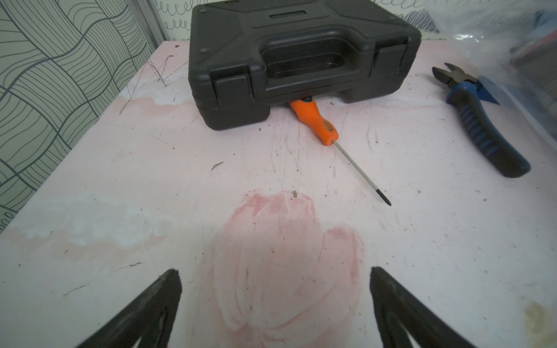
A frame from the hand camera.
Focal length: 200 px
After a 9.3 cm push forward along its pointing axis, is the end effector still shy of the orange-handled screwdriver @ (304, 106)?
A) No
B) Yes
B
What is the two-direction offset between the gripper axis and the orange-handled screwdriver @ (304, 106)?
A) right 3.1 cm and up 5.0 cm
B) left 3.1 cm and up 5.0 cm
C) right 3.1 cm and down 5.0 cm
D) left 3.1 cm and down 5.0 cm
A
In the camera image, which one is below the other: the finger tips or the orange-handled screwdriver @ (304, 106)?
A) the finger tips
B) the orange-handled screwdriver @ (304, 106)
A
